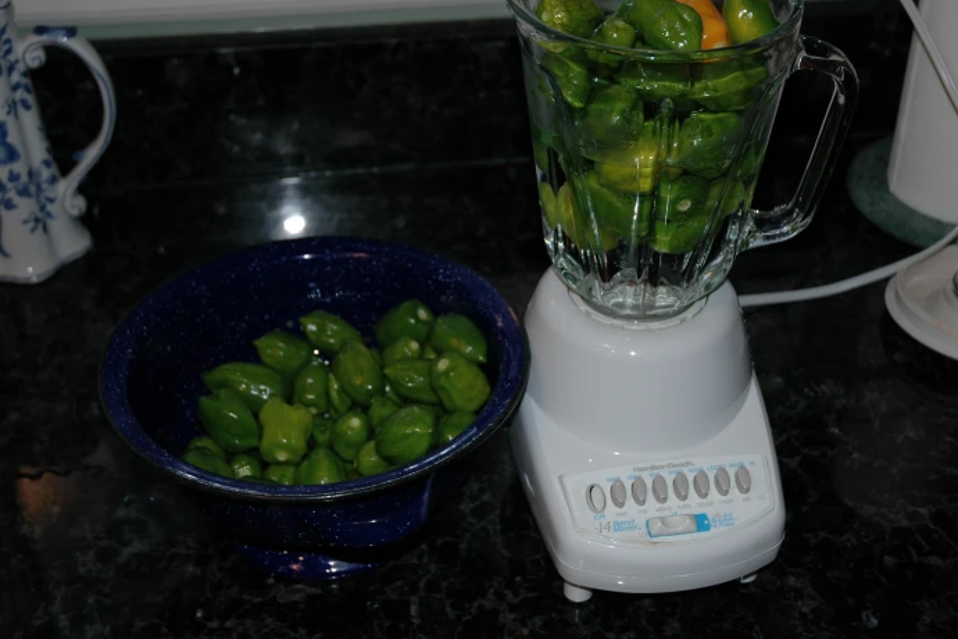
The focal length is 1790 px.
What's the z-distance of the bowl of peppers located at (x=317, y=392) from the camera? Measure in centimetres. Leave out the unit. 104.8
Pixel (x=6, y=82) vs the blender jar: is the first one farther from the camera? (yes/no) yes
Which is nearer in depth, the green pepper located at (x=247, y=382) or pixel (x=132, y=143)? green pepper located at (x=247, y=382)
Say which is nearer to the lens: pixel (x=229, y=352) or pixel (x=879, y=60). pixel (x=229, y=352)
